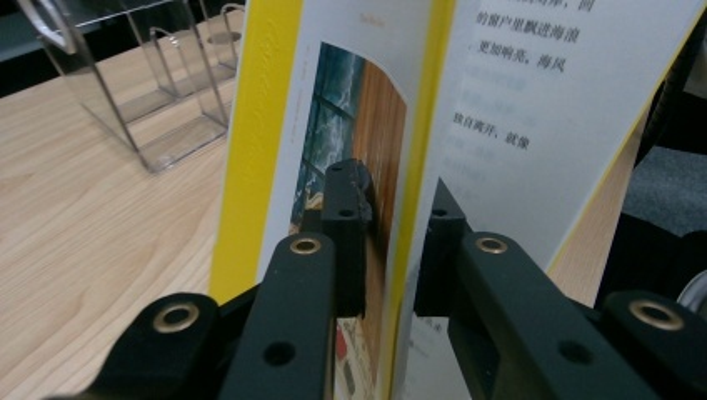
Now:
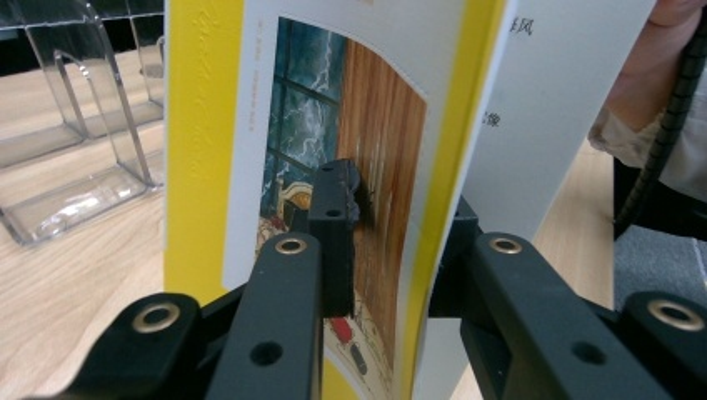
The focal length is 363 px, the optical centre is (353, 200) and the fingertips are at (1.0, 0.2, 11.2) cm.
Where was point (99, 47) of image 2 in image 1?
[185, 20]
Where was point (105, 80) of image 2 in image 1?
[192, 47]
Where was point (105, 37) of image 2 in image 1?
[189, 11]
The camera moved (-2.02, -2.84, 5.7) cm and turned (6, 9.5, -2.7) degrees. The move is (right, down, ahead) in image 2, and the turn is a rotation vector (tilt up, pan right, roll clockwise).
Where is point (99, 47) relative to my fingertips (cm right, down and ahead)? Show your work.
In image 1: (185, 20)
Lens distortion: small, but the parallax is too slight for a reliable depth
Depth ≈ 21.8 cm
Right of the camera ≈ -15.5 cm
Down from the camera ≈ -9.3 cm
Offset = (right, down, depth) − fingertips = (-15.5, -9.3, 21.8) − (1.0, 0.2, 11.2) = (-16.5, -9.5, 10.6) cm
Between the fingers? no
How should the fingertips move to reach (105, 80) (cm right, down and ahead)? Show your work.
In image 1: (192, 47)
Lens distortion: small
With the camera's turn undone = (192, 47) rotated by (-6, -9.5, 2.7) degrees = (129, 69)
Disparity in x = 129 − 105 = 24 px
Pixels from centre = 129 − 353 = -224 px
Depth = (focal length × move right − pixels from centre × move ahead) ÷ disparity = (363 × (-2.02) − (-224) × 5.7) ÷ 24 = (-733.26 − (-1276.8)) ÷ 24 = 543.54 ÷ 24 = 22.6 cm
Right of the camera = (x − centre x) × depth ÷ focal length = (105 − 353) × 22.6 ÷ 363 = -15.4 cm
Down from the camera = (y − centre y) × depth ÷ focal length = (80 − 200) × 22.6 ÷ 363 = -7.5 cm
Offset = (right, down, depth) − fingertips = (-15.4, -7.5, 22.6) − (1.0, 0.2, 11.2) = (-16.4, -7.7, 11.4) cm
Between the fingers? no
